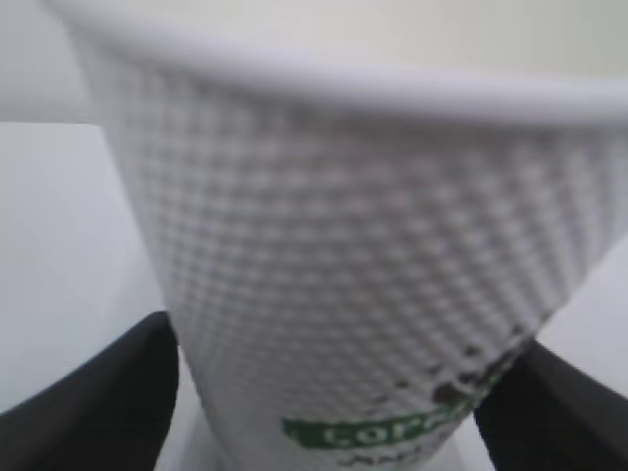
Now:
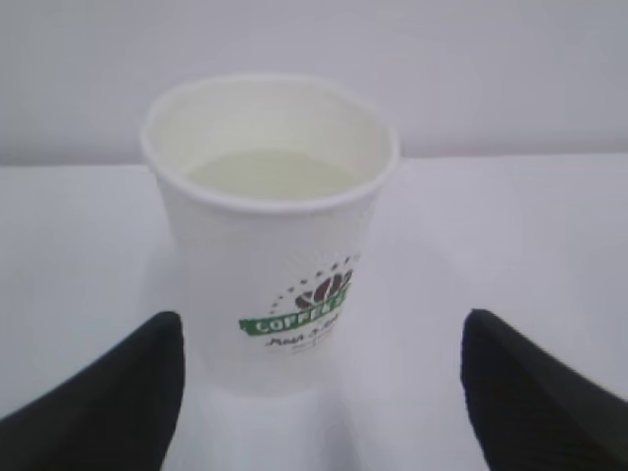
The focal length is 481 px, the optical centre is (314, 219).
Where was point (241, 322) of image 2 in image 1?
[290, 423]
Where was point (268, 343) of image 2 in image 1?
[344, 462]
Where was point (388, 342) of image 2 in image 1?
hidden
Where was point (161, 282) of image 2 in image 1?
[152, 290]
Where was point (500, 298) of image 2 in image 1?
out of view
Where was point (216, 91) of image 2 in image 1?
out of view
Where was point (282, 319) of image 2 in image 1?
[388, 425]
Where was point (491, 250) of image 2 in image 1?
out of view
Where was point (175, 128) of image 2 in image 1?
out of view
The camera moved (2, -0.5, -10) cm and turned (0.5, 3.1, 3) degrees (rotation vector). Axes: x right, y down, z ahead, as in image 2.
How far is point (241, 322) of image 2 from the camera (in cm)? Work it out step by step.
Same point in image 1: (290, 423)
Lens distortion: small
With the camera's turn undone = (290, 423) rotated by (-0.5, -3.1, -3) degrees = (275, 430)
Disparity in y = 430 - 322 = 108 px
Pixels from centre = 430 - 219 = 211 px
Depth = (focal length * move down - pixels from centre * move ahead) / disparity = (481 * (-0.5) - 211 * (-10)) / 108 = (-240.5 - (-2110)) / 108 = 1869.5 / 108 = 17.3 cm
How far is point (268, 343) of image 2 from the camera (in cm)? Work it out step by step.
Same point in image 1: (344, 462)
Lens distortion: small
With the camera's turn undone = (344, 462) rotated by (-0.5, -3.1, -3) degrees = (331, 465)
Disparity in y = 465 - 343 = 122 px
Pixels from centre = 465 - 219 = 246 px
Depth = (focal length * move down - pixels from centre * move ahead) / disparity = (481 * (-0.5) - 246 * (-10)) / 122 = (-240.5 - (-2460)) / 122 = 2219.5 / 122 = 18.2 cm
